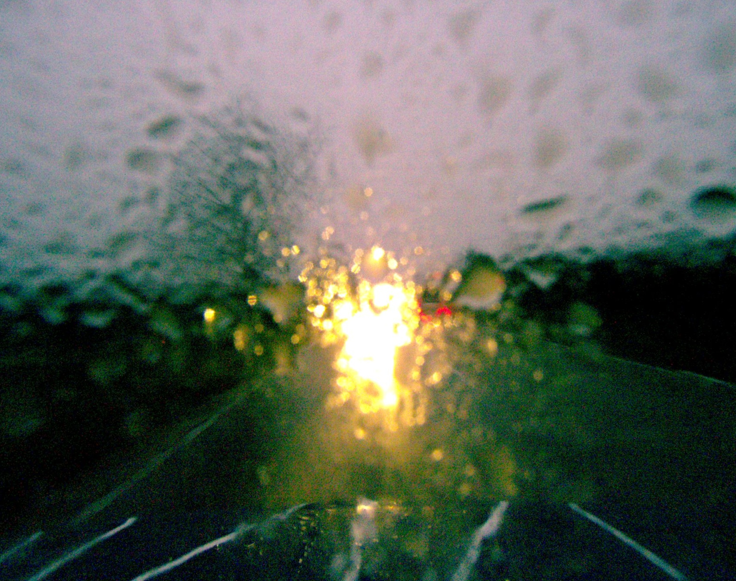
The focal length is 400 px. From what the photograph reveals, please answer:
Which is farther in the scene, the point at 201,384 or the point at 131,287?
the point at 131,287

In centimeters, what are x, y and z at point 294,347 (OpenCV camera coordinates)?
(-266, 209, 1436)

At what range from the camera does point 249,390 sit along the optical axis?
25.5 feet

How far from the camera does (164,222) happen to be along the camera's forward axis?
15233 millimetres

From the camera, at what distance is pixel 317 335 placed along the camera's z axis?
19.3 meters

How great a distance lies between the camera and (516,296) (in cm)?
2723

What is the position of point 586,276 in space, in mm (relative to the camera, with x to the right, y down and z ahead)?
(10917, -693, 19778)

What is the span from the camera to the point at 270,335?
861 inches

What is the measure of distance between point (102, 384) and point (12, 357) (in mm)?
15813

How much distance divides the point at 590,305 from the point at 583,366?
36.6ft

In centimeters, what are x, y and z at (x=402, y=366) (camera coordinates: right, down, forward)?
(84, 187, 964)

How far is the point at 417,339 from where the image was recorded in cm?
1601

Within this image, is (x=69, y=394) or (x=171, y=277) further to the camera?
(x=171, y=277)

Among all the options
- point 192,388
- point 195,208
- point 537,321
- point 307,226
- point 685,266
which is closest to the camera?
point 192,388

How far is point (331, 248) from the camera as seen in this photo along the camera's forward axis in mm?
58117

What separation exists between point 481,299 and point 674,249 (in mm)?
22391

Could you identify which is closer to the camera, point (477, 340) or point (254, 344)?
point (477, 340)

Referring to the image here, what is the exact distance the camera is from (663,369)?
8.19 meters

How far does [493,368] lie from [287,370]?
16.2ft

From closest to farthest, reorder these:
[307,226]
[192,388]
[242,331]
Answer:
[192,388] → [242,331] → [307,226]

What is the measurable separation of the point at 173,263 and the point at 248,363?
6163 millimetres

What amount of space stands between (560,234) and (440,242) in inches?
30.5

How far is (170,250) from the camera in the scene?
46.7 feet
